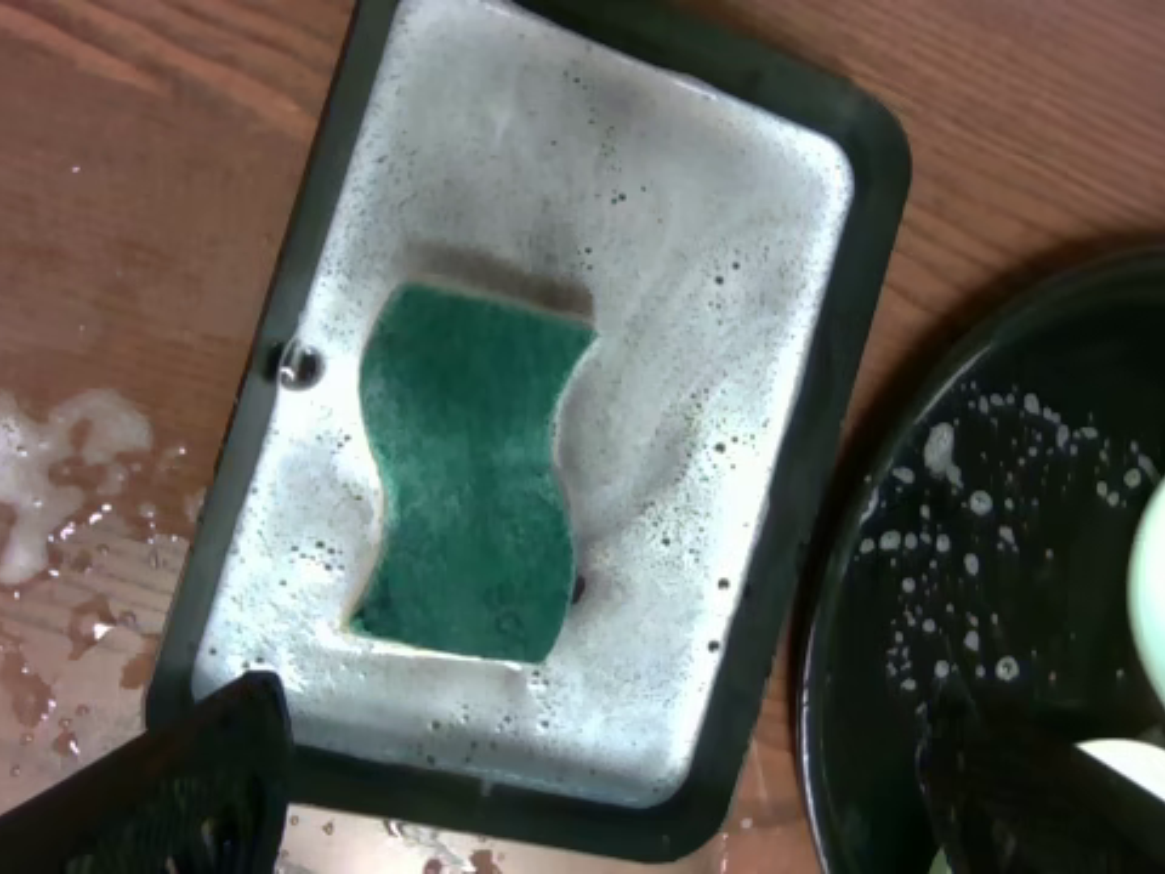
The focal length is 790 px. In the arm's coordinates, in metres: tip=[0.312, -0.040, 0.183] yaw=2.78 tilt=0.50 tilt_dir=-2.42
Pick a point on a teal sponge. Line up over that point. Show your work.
Teal sponge: at (472, 474)
Going straight down, the gripper lands at: (476, 534)
Offset right in the image ~ -0.002 m
Offset up in the image ~ 0.019 m
Image right, in the arm's axes = (cos(yaw), sin(yaw)) = (cos(2.78), sin(2.78)) = (-0.935, 0.354)
Image up, in the arm's axes = (-sin(yaw), cos(yaw)) = (-0.354, -0.935)
Move = offset right * image right + offset up * image up = -0.002 * (-0.935, 0.354) + 0.019 * (-0.354, -0.935) = (-0.005, -0.018) m
Goal = tip + move = (0.312, -0.040) + (-0.005, -0.018) = (0.307, -0.058) m
Length of the move = sqrt((-0.005)**2 + (-0.018)**2) = 0.019 m
Lined up already (within 0.02 m)? 0.019 < 0.02, so yes
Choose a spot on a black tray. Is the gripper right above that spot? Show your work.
Black tray: at (967, 559)
Going straight down, the gripper lands at: (476, 534)
Offset right in the image ~ 0.201 m
Offset up in the image ~ -0.017 m
Image right, in the arm's axes = (cos(yaw), sin(yaw)) = (cos(2.78), sin(2.78)) = (-0.935, 0.354)
Image up, in the arm's axes = (-sin(yaw), cos(yaw)) = (-0.354, -0.935)
Move = offset right * image right + offset up * image up = 0.201 * (-0.935, 0.354) + (-0.017) * (-0.354, -0.935) = (-0.182, 0.087) m
Goal = tip + move = (0.312, -0.040) + (-0.182, 0.087) = (0.130, 0.047) m
Length of the move = sqrt((-0.182)**2 + 0.087**2) = 0.202 m
Lined up (within 0.02 m)? 0.202 >= 0.02, so no
